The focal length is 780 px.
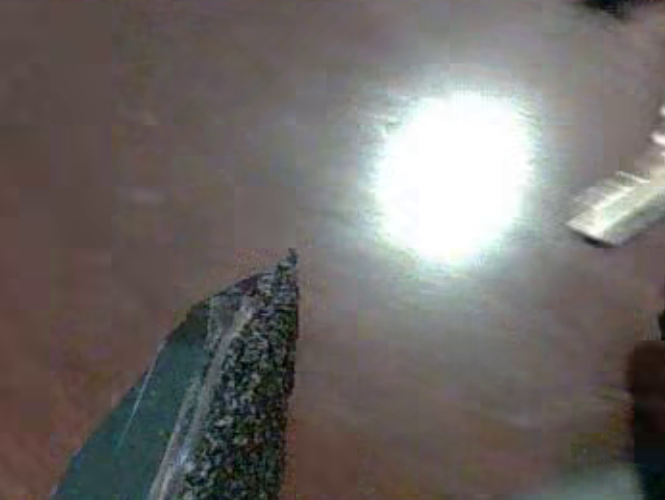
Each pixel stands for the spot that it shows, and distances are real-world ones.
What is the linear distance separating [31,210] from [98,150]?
1.5 centimetres

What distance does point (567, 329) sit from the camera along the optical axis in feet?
0.408

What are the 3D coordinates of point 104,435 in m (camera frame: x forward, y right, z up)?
(0.080, -0.022, -0.018)

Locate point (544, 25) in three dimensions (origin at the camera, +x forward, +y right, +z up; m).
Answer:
(0.151, 0.043, 0.045)

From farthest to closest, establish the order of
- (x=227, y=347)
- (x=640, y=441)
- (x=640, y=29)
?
(x=640, y=29) → (x=640, y=441) → (x=227, y=347)

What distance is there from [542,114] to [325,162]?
0.042 meters

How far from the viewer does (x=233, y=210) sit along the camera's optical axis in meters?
0.135

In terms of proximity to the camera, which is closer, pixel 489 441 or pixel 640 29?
pixel 489 441

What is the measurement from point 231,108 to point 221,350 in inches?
2.67

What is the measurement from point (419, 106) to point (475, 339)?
4.6 cm

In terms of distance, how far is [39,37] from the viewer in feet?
0.493

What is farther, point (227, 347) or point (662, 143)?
point (662, 143)

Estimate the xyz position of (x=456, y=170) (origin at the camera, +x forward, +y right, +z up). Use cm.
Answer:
(13.8, 2.3, 1.4)

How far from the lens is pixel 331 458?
0.117 metres

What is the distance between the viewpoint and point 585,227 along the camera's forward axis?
0.128 meters

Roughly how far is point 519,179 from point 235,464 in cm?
7.8

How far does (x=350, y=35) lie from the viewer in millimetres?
151

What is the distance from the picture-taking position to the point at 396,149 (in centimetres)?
14.0

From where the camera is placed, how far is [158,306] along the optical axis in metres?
0.128

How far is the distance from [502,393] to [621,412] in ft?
0.061

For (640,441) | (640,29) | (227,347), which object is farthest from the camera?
(640,29)

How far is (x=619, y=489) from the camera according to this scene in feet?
0.359
